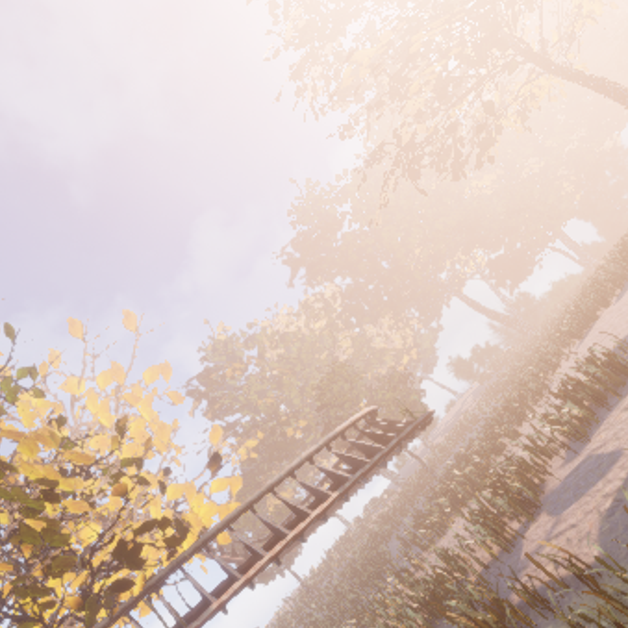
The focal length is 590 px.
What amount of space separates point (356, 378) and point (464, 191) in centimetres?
3324

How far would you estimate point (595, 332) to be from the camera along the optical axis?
2817 centimetres

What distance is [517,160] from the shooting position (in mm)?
81344

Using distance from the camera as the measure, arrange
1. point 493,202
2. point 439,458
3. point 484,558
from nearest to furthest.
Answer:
1. point 484,558
2. point 439,458
3. point 493,202

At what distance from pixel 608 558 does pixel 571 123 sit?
80.8 metres

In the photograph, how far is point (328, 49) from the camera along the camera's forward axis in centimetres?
3523

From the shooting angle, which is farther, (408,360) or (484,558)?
(408,360)

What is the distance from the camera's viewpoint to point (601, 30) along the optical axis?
6116cm

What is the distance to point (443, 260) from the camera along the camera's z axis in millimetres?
70092

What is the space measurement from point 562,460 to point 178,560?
37.3ft

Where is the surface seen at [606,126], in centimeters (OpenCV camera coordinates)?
(3731, -2300, 8241)

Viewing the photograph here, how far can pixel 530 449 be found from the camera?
18.5 meters

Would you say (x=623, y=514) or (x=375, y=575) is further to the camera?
(x=375, y=575)

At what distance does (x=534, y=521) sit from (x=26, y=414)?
12897 millimetres

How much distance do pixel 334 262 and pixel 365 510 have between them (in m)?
30.1

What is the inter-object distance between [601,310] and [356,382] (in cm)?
1927

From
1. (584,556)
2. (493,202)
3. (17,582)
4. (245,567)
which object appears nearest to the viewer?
(17,582)

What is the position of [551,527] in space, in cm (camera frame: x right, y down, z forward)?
(561, 513, 1375)

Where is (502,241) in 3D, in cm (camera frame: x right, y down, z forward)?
(2032, -715, 6722)

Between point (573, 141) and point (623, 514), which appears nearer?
point (623, 514)

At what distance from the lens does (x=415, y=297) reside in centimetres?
6783

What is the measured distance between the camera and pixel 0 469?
9578 millimetres

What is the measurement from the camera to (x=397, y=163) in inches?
1302
